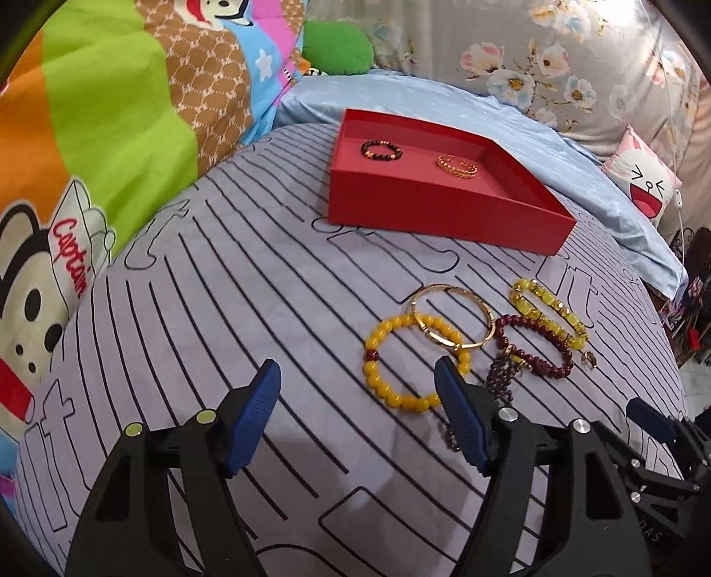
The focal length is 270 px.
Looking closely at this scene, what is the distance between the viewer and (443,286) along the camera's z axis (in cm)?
18.8

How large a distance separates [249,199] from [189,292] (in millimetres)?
112

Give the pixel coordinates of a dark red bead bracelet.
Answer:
[538,346]

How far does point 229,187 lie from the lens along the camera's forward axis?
24.1 centimetres

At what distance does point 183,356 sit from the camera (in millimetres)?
130

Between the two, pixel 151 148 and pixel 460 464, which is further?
pixel 151 148

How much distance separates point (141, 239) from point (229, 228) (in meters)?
0.09

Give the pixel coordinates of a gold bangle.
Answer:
(453, 318)

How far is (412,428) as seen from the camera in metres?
0.12

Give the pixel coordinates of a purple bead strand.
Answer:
(500,375)

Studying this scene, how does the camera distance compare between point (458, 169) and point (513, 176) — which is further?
point (458, 169)

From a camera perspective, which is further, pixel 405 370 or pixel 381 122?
pixel 381 122

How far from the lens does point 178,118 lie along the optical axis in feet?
0.70

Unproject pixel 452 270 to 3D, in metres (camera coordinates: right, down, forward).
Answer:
(0.075, -0.014, 0.202)

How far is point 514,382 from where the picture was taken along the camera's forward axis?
0.15 meters

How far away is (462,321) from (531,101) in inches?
50.61

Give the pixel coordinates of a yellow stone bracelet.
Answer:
(549, 318)

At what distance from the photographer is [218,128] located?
0.27 metres

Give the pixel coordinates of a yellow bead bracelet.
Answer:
[378,382]

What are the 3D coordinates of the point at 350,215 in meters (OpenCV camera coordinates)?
(-0.004, -0.058, 0.211)

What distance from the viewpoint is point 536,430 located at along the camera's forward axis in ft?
0.20

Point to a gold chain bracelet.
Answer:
(457, 165)

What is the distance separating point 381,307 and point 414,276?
39 millimetres
